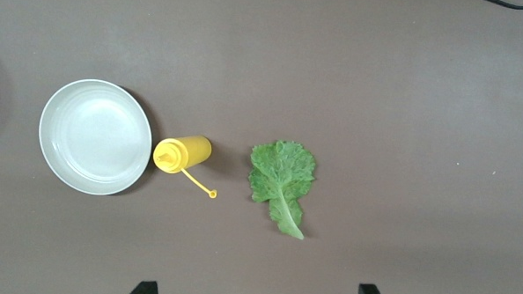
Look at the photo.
If the arm was aimed at the lettuce leaf but stopped at the yellow squeeze bottle near x=174, y=155, on which side of its target did it miss, right or left? left
If motion from the lettuce leaf's position to the yellow squeeze bottle near x=174, y=155's position continued one more equal step, would it end up to the left or right of the yellow squeeze bottle near x=174, y=155? left
